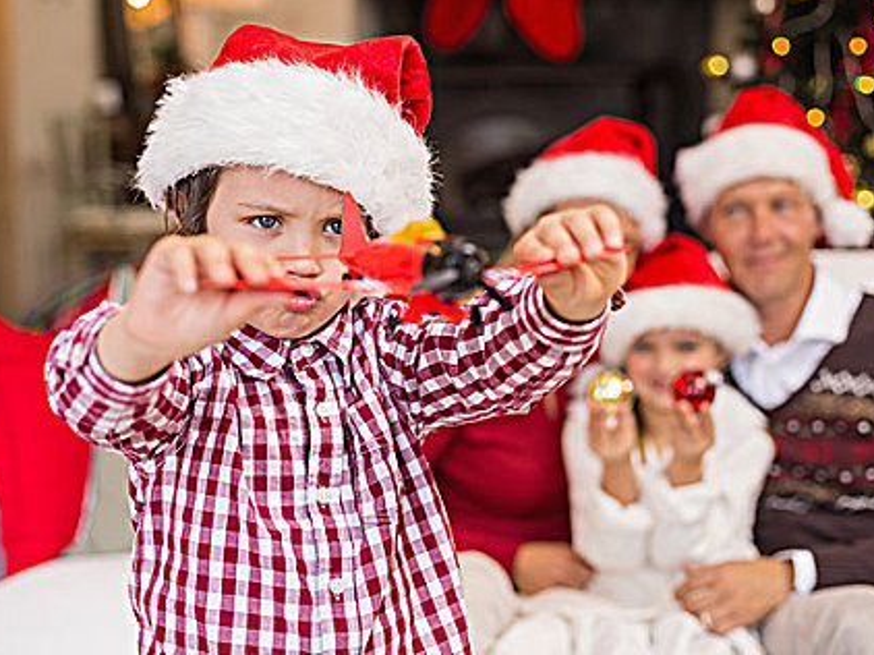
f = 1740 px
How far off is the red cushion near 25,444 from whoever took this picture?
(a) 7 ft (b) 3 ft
a
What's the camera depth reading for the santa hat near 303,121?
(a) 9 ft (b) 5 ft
b
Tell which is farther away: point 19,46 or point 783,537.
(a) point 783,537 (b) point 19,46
b
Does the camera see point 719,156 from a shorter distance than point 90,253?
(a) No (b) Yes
b
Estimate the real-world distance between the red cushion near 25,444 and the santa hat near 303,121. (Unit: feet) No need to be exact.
3 ft
